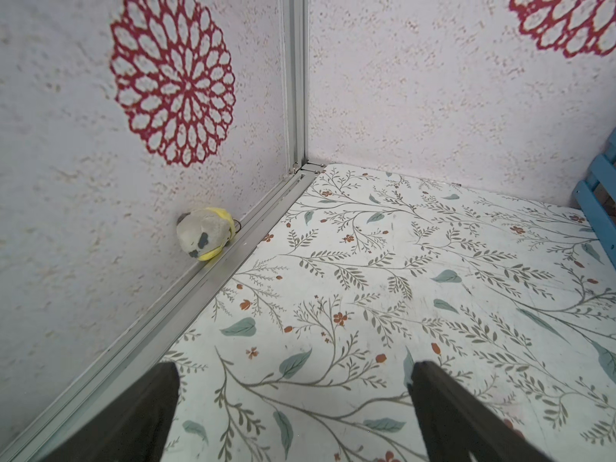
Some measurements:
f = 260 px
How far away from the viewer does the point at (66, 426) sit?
196 mm
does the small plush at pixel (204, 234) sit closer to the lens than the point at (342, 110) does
yep
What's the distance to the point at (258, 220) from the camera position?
384 mm
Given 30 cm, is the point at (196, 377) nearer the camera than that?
yep
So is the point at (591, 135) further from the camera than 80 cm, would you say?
nope
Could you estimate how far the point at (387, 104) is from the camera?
447 mm
